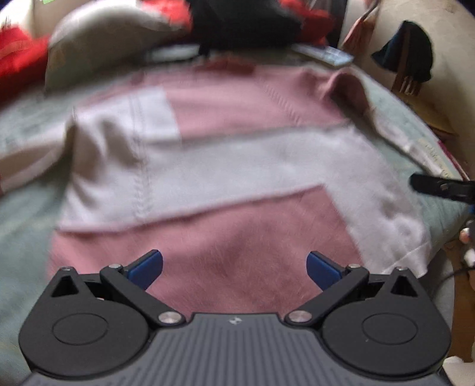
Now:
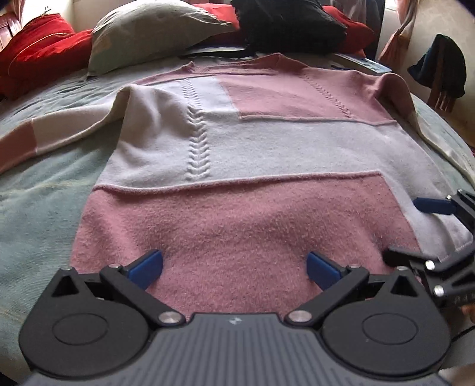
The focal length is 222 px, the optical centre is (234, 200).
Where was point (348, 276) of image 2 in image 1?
on the gripper
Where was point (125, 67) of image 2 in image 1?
[79, 81]
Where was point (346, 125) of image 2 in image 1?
[291, 134]
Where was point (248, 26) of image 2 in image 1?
[200, 27]
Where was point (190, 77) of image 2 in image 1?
[138, 94]
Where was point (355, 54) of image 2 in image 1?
[314, 44]
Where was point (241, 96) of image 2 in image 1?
[185, 115]
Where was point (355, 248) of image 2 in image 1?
[288, 270]
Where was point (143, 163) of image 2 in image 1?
[95, 199]
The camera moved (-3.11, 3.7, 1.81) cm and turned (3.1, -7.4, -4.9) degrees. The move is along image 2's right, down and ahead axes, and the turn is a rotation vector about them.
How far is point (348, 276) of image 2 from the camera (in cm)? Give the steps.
In image 1: it moves with the camera, so can't triangulate
Depth ≈ 8.1 cm
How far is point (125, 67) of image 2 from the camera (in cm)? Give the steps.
In image 1: (79, 81)
Lens distortion: too large to triangulate
Depth ≈ 48.2 cm
